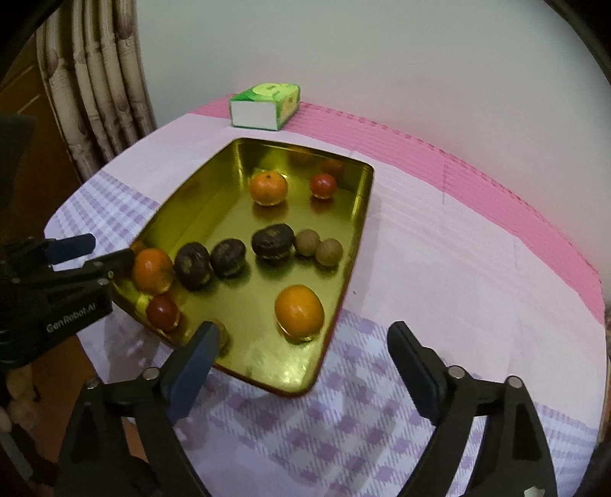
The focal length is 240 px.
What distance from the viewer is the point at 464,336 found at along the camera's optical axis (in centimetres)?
18.2

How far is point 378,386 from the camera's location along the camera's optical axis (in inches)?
6.25

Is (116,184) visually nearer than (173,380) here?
No

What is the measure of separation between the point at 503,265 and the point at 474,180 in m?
0.20

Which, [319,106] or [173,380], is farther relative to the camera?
[319,106]

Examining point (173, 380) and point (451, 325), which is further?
point (451, 325)

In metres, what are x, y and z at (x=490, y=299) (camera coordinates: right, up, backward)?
(0.212, -0.044, -0.205)

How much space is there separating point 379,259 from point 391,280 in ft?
0.08

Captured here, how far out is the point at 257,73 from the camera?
41.6cm

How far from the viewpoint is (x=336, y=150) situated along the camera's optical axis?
33.5 cm

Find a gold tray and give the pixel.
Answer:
[354, 213]

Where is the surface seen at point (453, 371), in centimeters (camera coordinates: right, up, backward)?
(5.2, -3.9, -6.4)

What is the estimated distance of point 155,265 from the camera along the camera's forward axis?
165mm

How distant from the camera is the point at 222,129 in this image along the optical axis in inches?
14.59

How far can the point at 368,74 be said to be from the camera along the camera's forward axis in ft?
1.11

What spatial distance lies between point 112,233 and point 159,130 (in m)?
0.30

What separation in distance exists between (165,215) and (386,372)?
0.25 m

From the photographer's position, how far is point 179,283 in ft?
0.63
